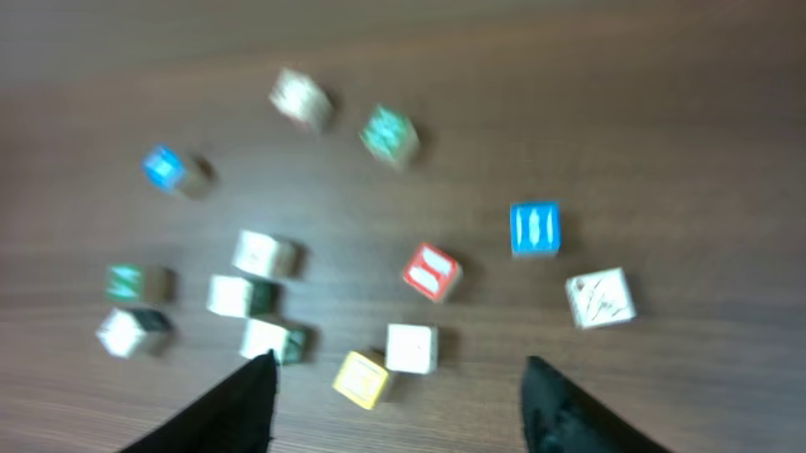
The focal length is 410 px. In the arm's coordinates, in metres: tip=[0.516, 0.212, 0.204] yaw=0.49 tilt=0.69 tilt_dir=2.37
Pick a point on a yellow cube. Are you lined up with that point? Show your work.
Yellow cube: at (362, 379)
Spot straight below the gripper: (471, 335)
Gap right in the image ≈ -0.074 m
Gap up in the image ≈ -0.028 m
Image right, in the arm's axes = (cos(yaw), sin(yaw)) = (cos(0.49), sin(0.49)) = (0.882, 0.471)
Image up, in the arm's axes = (-sin(yaw), cos(yaw)) = (-0.471, 0.882)
Move = gap right × image right + gap up × image up = -0.074 × (0.882, 0.471) + (-0.028) × (-0.471, 0.882) = (-0.052, -0.060) m
New position = tip + move = (0.516, 0.212) + (-0.052, -0.060) = (0.464, 0.152) m
Distance to move = √((-0.052)² + (-0.060)²) = 0.079 m
Lined up (within 0.02 m)? 0.079 ≥ 0.02, so no
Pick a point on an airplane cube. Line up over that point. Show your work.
Airplane cube: at (597, 290)
Spot straight below the gripper: (471, 335)
Gap right in the image ≈ 0.081 m
Gap up in the image ≈ 0.031 m
Image right, in the arm's axes = (cos(yaw), sin(yaw)) = (cos(0.49), sin(0.49)) = (0.882, 0.471)
Image up, in the arm's axes = (-sin(yaw), cos(yaw)) = (-0.471, 0.882)
Move = gap right × image right + gap up × image up = 0.081 × (0.882, 0.471) + 0.031 × (-0.471, 0.882) = (0.057, 0.065) m
New position = tip + move = (0.516, 0.212) + (0.057, 0.065) = (0.573, 0.277) m
Distance to move = √(0.057² + 0.065²) = 0.086 m
Lined up already (within 0.02 m)? 0.086 ≥ 0.02, so no
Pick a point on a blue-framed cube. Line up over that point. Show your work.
Blue-framed cube: at (535, 214)
Spot straight below the gripper: (471, 335)
Gap right in the image ≈ 0.047 m
Gap up in the image ≈ 0.082 m
Image right, in the arm's axes = (cos(yaw), sin(yaw)) = (cos(0.49), sin(0.49)) = (0.882, 0.471)
Image up, in the arm's axes = (-sin(yaw), cos(yaw)) = (-0.471, 0.882)
Move = gap right × image right + gap up × image up = 0.047 × (0.882, 0.471) + 0.082 × (-0.471, 0.882) = (0.003, 0.094) m
New position = tip + move = (0.516, 0.212) + (0.003, 0.094) = (0.519, 0.306) m
Distance to move = √(0.003² + 0.094²) = 0.094 m
Lined up already (within 0.02 m)? 0.094 ≥ 0.02, so no
